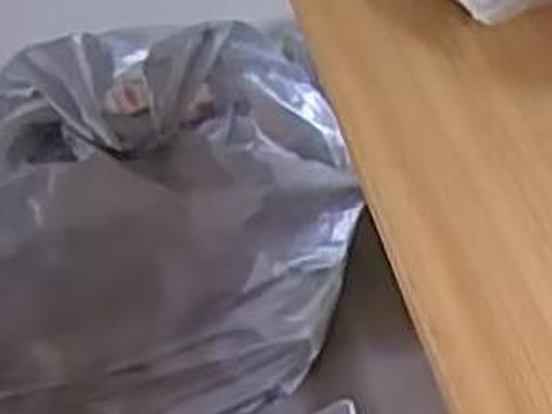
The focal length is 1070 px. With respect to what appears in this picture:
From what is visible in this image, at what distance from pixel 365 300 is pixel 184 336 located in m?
0.183

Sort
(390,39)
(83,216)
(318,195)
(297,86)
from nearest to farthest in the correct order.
(390,39)
(83,216)
(318,195)
(297,86)

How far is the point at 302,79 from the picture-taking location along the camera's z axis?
118.2 centimetres

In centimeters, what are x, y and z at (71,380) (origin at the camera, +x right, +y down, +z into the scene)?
(-17.7, 15.0, 94.6)

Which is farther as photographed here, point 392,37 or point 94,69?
point 94,69

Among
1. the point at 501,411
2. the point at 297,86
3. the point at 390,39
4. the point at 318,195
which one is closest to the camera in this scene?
the point at 501,411

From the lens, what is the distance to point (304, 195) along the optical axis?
1008mm

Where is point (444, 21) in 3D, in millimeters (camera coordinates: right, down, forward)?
(87, -95, 543)

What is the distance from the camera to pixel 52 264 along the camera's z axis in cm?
91.4

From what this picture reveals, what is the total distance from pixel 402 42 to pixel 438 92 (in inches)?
1.60

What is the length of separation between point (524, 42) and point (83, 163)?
18.51 inches

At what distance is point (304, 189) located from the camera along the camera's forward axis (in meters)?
1.012

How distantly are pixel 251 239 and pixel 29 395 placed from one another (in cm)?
23.5

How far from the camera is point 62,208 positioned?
3.020ft

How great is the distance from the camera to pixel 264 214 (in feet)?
3.185

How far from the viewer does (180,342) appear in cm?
95.7

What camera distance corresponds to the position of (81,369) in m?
0.944

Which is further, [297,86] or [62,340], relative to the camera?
[297,86]

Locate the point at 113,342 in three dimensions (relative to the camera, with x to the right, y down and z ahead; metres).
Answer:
(-0.141, 0.117, 0.943)

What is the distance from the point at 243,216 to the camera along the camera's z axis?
953 mm

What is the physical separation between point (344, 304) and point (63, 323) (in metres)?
0.265

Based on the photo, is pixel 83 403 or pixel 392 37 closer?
pixel 392 37

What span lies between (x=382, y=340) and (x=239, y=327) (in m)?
0.137
